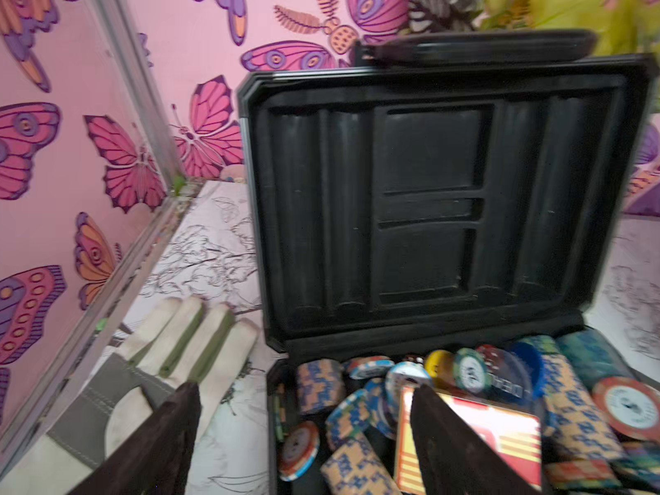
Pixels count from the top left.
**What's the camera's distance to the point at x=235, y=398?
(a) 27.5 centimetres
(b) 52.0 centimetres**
(a) 27.5 centimetres

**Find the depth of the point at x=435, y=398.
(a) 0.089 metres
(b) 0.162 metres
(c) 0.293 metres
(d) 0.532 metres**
(a) 0.089 metres

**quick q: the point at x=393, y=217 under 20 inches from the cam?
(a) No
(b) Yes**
(b) Yes

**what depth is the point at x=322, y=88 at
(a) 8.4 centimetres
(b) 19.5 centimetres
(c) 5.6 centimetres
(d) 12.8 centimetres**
(b) 19.5 centimetres

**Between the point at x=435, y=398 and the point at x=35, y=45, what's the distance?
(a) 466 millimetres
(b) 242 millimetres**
(a) 466 millimetres

